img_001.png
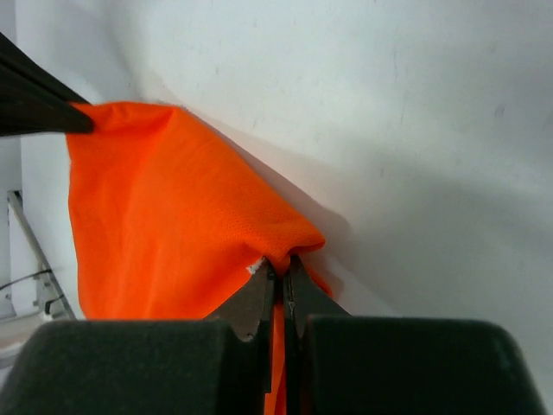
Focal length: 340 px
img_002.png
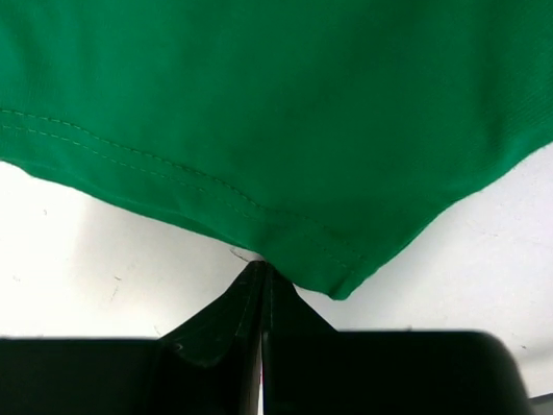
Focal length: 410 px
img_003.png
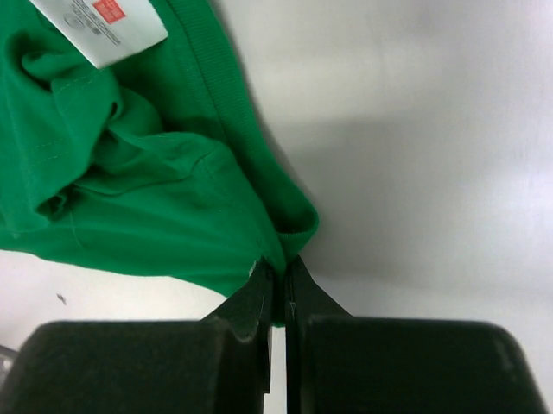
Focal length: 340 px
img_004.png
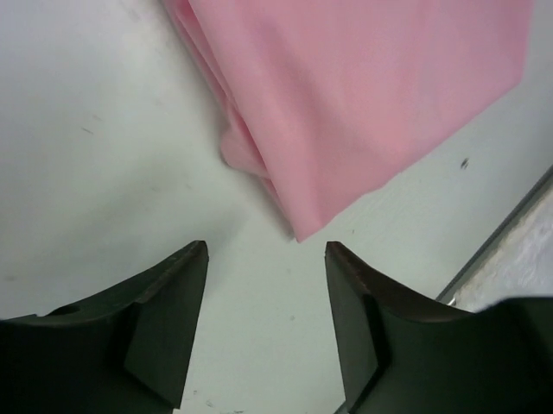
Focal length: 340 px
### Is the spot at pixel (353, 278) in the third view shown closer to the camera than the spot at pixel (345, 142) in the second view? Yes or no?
No.

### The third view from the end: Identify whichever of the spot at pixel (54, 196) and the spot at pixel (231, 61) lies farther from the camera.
spot at pixel (54, 196)

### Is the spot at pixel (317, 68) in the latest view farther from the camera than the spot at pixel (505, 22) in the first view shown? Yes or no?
Yes.

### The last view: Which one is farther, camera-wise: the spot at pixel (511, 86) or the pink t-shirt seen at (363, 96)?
spot at pixel (511, 86)

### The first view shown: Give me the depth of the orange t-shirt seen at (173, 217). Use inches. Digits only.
7.7

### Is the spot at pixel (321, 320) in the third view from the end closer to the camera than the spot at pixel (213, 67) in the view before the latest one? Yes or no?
Yes.

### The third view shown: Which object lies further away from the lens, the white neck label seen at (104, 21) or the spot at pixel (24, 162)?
spot at pixel (24, 162)

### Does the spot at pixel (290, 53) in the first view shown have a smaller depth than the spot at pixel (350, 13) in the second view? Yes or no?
No.

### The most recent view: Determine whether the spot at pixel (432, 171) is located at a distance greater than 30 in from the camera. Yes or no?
No.

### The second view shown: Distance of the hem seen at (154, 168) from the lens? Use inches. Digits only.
4.7

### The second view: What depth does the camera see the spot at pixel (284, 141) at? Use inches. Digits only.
4.1

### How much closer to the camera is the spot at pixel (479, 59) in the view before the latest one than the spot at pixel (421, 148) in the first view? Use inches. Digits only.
1.3

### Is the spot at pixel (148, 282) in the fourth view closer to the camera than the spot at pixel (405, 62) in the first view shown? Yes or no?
Yes.

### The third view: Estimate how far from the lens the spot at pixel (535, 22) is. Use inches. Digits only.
3.3

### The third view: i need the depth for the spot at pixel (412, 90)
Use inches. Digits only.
4.0

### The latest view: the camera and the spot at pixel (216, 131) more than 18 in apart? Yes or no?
No.

